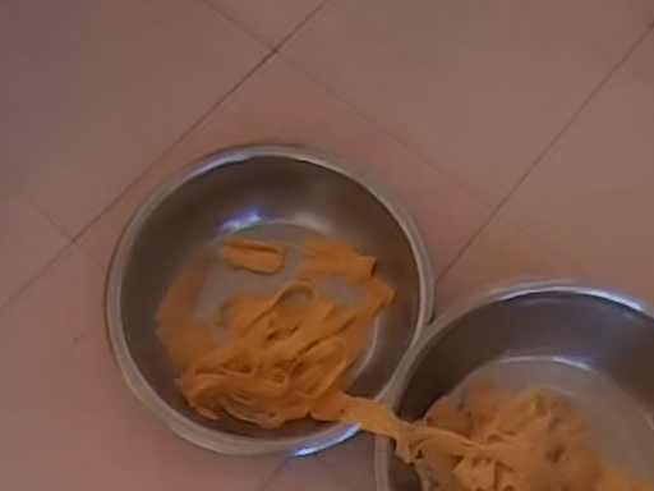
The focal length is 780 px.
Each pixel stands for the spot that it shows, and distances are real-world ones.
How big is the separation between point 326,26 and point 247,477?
1018mm

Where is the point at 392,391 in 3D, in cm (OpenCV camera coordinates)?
(10.4, 23.1, 124.1)

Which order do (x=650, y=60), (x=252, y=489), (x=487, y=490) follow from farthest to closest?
(x=650, y=60), (x=252, y=489), (x=487, y=490)

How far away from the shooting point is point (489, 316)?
1.404 metres

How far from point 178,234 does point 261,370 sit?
0.285 m

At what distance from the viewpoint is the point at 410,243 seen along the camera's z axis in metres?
1.349

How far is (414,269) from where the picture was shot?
4.418 ft

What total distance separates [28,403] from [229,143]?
59.8 centimetres

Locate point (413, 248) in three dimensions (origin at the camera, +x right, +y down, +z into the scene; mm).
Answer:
(147, 5, 1345)

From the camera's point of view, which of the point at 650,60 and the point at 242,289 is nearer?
the point at 242,289

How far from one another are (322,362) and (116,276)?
0.382m

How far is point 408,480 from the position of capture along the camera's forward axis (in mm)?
1312

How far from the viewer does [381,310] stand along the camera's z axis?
141.1cm

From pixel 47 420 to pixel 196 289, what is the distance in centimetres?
35.3

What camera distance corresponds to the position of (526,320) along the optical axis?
1.403m

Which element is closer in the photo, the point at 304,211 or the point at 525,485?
the point at 525,485

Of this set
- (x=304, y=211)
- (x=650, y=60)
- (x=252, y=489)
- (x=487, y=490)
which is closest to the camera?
(x=487, y=490)

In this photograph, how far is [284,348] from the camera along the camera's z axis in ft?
4.478

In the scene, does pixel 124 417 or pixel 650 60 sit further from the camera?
pixel 650 60

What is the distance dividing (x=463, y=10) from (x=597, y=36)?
373 mm

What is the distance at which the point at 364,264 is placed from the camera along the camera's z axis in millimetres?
1471

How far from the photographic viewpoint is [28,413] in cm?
141.1

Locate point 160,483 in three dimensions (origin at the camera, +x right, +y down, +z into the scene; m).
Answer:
(-0.290, 0.414, 1.359)
